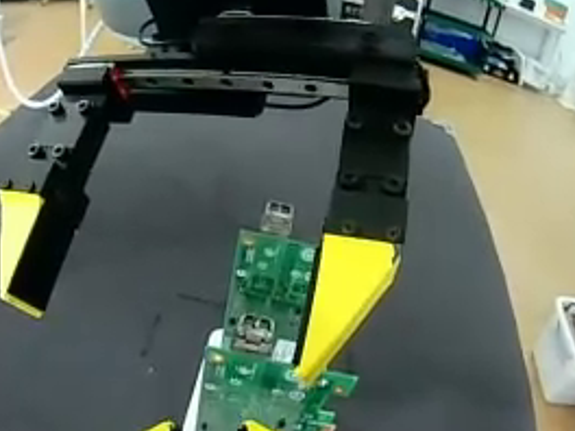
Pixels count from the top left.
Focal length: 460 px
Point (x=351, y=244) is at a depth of 11cm.
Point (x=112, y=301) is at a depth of 36cm.
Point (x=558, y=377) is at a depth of 122cm.
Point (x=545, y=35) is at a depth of 351cm.
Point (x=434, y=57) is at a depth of 339cm.
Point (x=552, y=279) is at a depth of 167cm.
